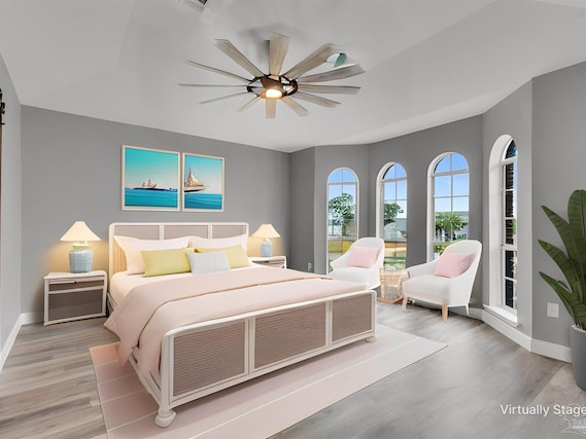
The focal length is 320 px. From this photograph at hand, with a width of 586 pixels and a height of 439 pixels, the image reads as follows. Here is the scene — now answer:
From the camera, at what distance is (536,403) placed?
7.10 ft

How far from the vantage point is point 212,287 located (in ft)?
9.15

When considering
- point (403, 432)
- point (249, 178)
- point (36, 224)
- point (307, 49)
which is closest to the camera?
point (403, 432)

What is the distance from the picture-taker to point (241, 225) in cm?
538

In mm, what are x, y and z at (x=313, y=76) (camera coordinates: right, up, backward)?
(158, 1111, -2515)

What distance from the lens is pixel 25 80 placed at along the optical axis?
2.98m

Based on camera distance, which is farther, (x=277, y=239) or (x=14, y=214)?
(x=277, y=239)

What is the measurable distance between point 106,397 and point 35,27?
2557 mm

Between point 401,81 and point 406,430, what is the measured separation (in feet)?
9.16

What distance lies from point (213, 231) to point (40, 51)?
9.98 feet

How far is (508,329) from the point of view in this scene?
338cm

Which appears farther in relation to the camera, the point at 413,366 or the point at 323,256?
the point at 323,256

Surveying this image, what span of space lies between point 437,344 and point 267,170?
3865 millimetres

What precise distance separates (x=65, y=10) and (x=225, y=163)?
3.30 meters

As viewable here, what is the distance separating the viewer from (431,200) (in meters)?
4.80

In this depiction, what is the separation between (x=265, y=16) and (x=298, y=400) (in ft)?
8.29

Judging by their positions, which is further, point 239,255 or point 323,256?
point 323,256

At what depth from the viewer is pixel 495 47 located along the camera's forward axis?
244cm

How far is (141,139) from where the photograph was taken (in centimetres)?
443

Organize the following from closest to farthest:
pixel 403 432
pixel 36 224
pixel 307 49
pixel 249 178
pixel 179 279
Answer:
pixel 403 432, pixel 307 49, pixel 179 279, pixel 36 224, pixel 249 178

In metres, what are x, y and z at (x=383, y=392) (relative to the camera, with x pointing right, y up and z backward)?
(0.64, -1.22, -2.30)

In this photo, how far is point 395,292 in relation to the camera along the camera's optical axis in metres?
4.99

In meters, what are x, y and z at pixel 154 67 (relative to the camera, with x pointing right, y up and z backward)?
(-1.18, 1.30, -2.73)
